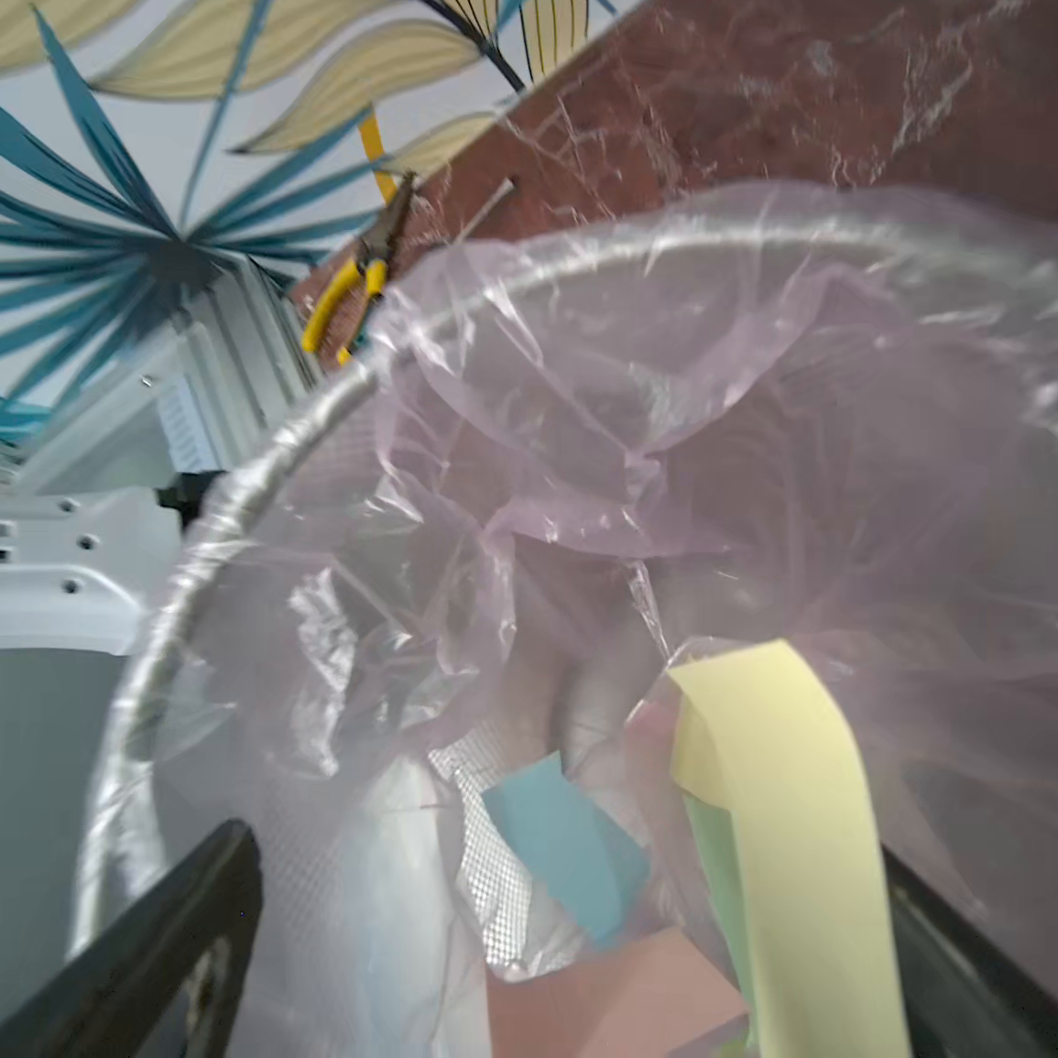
The real-world width of the blue sticky note @ (569,842) is close to 1.6 inches.
Between the blue sticky note @ (569,842) and the yellow note @ (825,910), the one lying at greater depth is the blue sticky note.
The pink sticky note @ (642,998) sits 7.0 inches from the camera.
